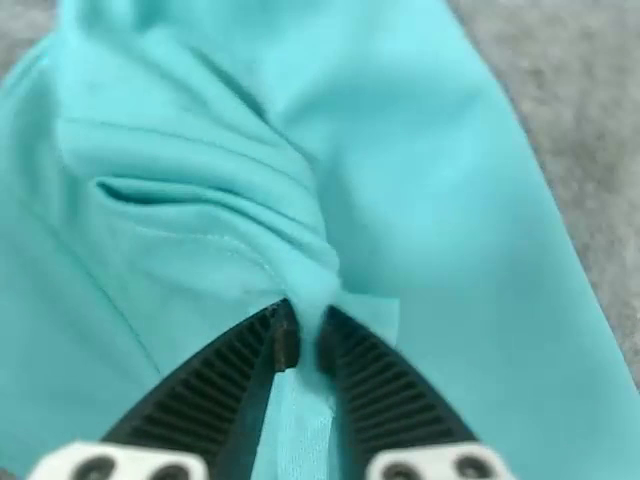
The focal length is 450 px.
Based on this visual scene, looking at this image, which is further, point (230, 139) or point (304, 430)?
point (304, 430)

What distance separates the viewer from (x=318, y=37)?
0.399 feet

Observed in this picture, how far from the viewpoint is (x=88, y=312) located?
0.477 ft

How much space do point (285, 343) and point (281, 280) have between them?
0.074 feet

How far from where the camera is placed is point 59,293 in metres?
0.142

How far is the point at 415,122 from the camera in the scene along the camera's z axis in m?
0.133

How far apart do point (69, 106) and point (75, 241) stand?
40 millimetres

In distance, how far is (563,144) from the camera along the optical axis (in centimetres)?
14.2

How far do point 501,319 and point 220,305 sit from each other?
3.69 inches

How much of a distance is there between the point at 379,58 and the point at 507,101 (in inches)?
1.65

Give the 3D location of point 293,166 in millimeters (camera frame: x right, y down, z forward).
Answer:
(-11, -22, 133)

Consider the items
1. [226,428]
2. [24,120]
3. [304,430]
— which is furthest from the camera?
[304,430]

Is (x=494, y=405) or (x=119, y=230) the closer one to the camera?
(x=119, y=230)

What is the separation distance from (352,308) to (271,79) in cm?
7.4

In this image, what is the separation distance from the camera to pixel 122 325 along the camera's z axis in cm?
14.8

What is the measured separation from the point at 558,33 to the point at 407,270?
3.28 inches

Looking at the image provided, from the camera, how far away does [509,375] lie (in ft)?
0.521

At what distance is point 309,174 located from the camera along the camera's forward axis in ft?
0.444

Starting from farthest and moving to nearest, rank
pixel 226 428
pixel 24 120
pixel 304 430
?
pixel 304 430
pixel 24 120
pixel 226 428

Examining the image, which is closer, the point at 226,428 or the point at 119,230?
the point at 226,428

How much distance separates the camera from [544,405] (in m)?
0.167

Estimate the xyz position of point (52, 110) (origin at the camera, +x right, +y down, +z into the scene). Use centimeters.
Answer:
(-7.8, -3.6, 12.7)

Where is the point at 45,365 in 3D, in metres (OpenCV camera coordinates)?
(-0.093, 0.041, 0.148)
